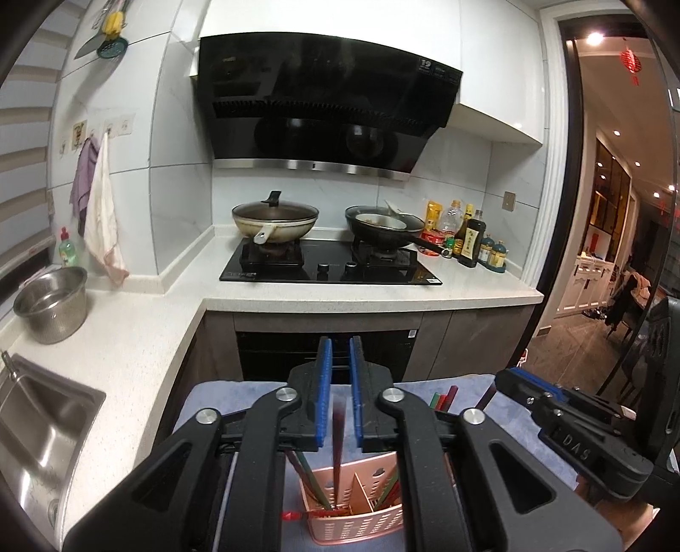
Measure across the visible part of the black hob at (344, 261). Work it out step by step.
Physical size ≈ 73.0 cm
Edge pixels: (229, 259), (420, 263)
Apparent size = √((420 − 229)² + (263 − 259)²) = 191 px
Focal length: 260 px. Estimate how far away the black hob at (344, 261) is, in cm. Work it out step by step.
Distance = focal length × physical size ÷ apparent size = 260 × 73.0 ÷ 191 = 99.4 cm
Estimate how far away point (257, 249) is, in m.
0.94
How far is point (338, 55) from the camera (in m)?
0.61
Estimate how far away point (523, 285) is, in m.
0.99
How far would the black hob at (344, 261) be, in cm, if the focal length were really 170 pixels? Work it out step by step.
Distance = focal length × physical size ÷ apparent size = 170 × 73.0 ÷ 191 = 65.0 cm
